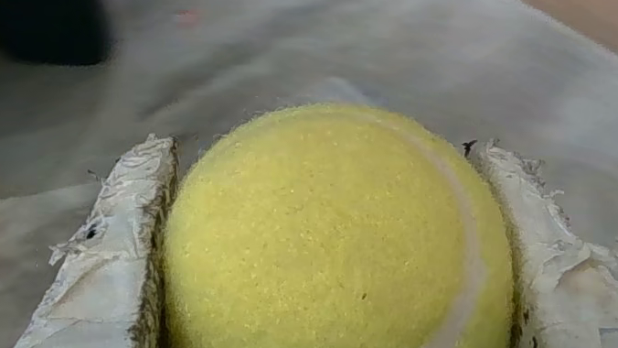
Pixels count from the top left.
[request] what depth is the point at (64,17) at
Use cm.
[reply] 103.7 cm.
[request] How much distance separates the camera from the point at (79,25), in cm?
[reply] 104.9 cm.
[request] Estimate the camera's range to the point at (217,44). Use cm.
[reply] 114.3 cm.
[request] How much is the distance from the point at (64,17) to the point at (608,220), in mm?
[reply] 945 mm.
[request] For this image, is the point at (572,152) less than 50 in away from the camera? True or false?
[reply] True.
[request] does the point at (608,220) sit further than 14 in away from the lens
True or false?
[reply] True.
